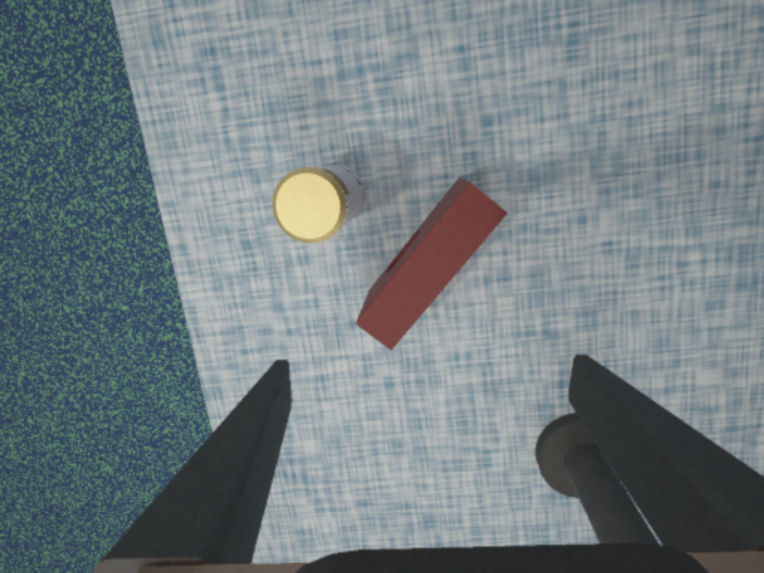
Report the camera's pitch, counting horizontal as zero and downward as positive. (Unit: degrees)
75
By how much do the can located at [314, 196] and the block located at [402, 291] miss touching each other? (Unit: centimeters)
5
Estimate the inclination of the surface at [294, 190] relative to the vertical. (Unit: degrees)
90
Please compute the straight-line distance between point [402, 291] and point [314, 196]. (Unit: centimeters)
10
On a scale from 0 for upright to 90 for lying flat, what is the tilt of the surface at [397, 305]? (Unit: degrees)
90
